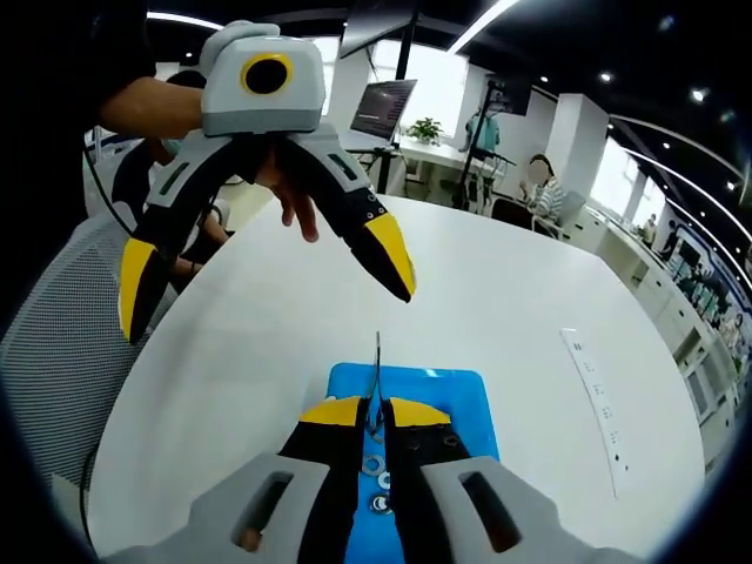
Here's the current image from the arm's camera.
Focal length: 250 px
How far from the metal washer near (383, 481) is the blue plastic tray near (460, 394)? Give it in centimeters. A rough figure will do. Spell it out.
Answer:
ten centimetres
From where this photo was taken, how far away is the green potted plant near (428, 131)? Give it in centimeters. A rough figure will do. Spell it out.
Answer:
two hundred forty-six centimetres
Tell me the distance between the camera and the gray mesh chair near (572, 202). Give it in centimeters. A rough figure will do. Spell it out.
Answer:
one hundred fifty-eight centimetres
